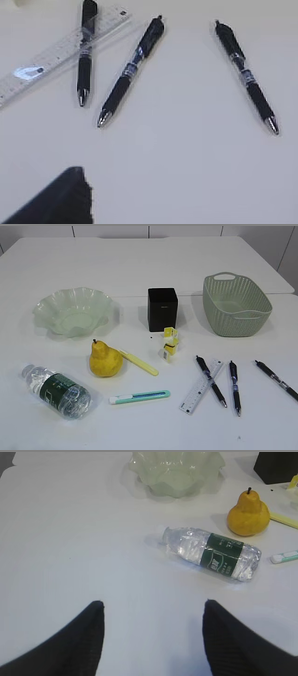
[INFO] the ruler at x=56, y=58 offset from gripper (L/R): Left 13.1 centimeters.
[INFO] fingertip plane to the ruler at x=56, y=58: 30.8 centimeters.
